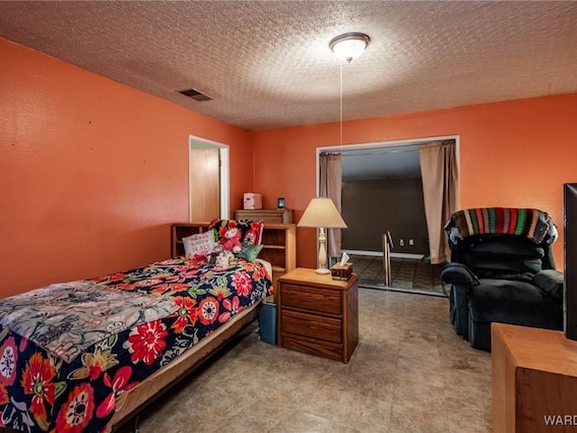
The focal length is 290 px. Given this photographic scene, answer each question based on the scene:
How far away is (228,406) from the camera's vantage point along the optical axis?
70.2 inches

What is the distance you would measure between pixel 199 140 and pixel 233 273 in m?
2.29

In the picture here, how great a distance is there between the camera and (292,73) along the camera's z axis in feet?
9.09

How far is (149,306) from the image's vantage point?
5.31ft

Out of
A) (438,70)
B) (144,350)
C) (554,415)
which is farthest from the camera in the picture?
(438,70)

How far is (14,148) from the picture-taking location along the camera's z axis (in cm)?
209

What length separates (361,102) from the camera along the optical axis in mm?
3593

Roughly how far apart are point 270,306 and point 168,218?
68.3 inches

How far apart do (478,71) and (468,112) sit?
111cm

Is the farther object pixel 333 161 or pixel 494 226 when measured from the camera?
pixel 333 161

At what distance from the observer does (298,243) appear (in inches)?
187

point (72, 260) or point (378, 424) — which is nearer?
point (378, 424)

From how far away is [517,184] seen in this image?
366 cm

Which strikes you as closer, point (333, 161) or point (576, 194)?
point (576, 194)

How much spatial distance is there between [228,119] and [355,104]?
70.5 inches

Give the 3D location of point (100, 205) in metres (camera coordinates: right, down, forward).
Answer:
(-1.78, -0.10, 2.68)

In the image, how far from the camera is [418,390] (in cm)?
197

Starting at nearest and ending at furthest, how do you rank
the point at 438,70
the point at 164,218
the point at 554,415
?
the point at 554,415, the point at 438,70, the point at 164,218

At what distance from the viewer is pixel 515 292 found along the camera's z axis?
2.46 m

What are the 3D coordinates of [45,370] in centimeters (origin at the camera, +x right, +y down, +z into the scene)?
(-100, 63, 115)

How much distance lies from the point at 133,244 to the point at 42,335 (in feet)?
6.17

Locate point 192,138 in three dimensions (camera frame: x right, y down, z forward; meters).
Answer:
(-1.28, -1.03, 3.80)

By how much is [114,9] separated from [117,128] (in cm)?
129
